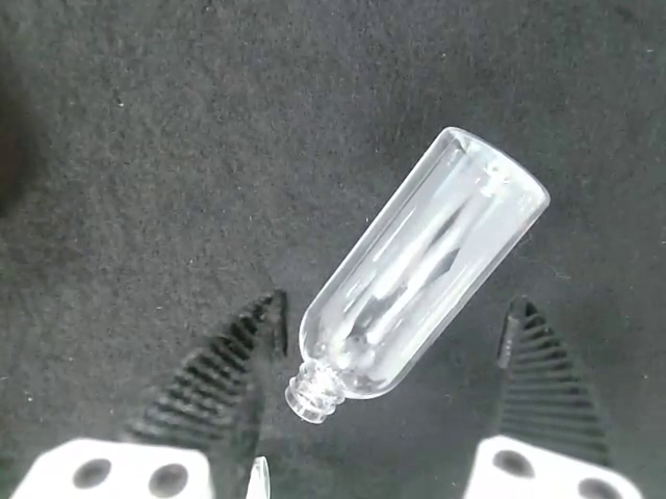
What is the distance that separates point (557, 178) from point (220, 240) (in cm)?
12.7

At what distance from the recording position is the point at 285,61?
0.546ft

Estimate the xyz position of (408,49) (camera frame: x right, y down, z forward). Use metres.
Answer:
(0.029, -0.068, 0.165)

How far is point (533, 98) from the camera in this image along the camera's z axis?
6.60 inches

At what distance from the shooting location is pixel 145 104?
0.170 m

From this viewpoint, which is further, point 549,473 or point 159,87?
point 159,87

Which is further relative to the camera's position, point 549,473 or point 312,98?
point 312,98

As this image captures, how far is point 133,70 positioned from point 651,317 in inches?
8.49

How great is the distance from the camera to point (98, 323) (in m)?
0.189

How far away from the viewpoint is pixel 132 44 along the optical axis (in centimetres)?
16.6

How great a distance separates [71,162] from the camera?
0.575 ft

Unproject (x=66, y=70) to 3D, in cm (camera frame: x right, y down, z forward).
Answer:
(-9.2, -6.2, 16.8)

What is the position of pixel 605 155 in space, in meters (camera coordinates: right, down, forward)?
(0.101, -0.032, 0.171)

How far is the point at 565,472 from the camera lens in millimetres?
73

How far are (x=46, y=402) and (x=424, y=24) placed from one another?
0.685ft

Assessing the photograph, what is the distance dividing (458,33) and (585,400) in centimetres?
12.7

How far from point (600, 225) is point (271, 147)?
0.413 feet

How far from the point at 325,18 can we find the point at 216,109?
0.162 feet

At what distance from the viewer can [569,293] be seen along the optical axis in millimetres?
183

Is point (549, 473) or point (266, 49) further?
point (266, 49)

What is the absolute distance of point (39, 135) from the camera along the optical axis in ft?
0.569
